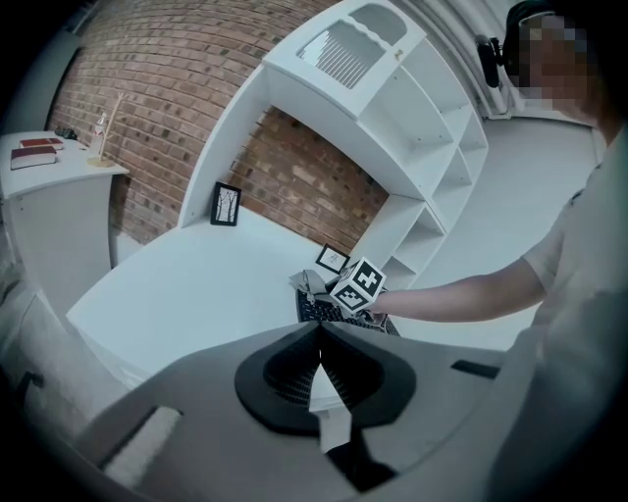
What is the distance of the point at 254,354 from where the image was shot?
2.31 inches

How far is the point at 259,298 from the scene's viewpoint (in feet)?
1.055

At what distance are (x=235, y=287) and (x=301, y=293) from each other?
17.7 cm

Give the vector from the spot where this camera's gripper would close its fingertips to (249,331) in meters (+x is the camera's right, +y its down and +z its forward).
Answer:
(-0.129, 0.096, 0.125)

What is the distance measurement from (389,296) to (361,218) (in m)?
0.607

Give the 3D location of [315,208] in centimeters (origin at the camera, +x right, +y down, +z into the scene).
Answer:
(-0.5, -20.9, 73.4)

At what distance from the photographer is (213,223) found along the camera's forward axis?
474 millimetres

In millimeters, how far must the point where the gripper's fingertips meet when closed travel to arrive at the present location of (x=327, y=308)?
320

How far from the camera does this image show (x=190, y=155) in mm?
485

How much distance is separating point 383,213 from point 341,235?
25.5 cm

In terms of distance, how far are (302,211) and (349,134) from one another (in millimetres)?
406

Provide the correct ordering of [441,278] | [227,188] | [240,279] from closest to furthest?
[240,279] < [227,188] < [441,278]

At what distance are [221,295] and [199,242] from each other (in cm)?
19.7

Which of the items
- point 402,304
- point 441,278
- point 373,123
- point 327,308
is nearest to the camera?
point 402,304

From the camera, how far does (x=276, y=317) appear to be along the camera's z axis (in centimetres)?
30.3

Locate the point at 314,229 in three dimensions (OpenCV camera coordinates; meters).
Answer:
(-0.011, -0.105, 0.782)

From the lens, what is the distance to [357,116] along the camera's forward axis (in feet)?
1.021

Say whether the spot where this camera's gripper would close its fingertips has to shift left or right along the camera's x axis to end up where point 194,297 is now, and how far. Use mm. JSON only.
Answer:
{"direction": "left", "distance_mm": 230}

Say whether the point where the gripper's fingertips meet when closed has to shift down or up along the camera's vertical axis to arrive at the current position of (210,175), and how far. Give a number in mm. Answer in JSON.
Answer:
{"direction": "up", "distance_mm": 286}

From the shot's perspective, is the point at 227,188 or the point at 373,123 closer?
the point at 227,188

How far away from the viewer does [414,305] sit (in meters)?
0.252

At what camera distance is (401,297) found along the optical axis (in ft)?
0.887

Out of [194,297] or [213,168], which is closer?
[194,297]

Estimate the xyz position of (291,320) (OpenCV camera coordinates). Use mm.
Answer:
(-57, 164, 321)

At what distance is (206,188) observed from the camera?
39.7 centimetres

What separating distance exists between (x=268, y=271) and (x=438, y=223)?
74.5cm

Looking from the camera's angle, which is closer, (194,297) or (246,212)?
(194,297)
